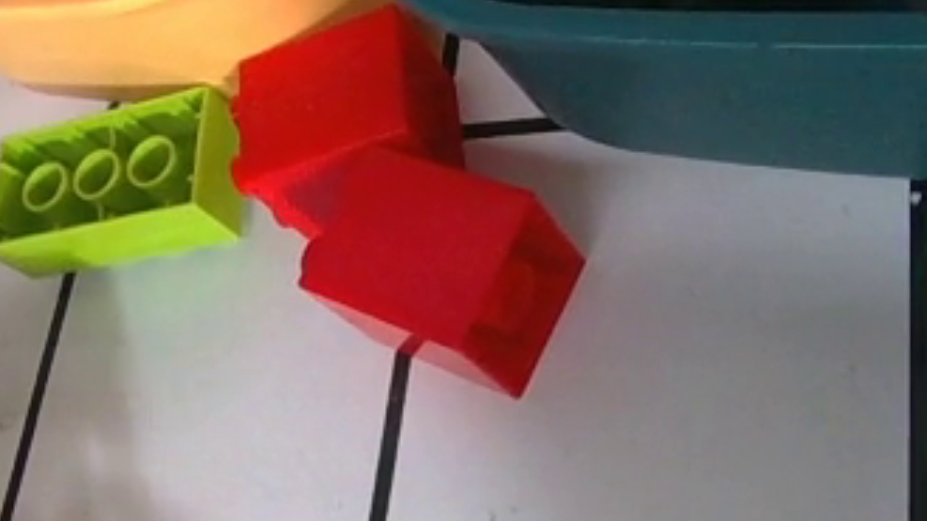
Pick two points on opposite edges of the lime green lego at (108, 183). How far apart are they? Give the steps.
Actual size ≈ 3.8 cm
Edges: (96, 114), (123, 261)
Size in pixels = √((123 − 96)² + (261 − 114)²) = 149 px
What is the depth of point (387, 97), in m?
0.219
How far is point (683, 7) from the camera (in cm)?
20.5
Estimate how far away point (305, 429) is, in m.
0.238
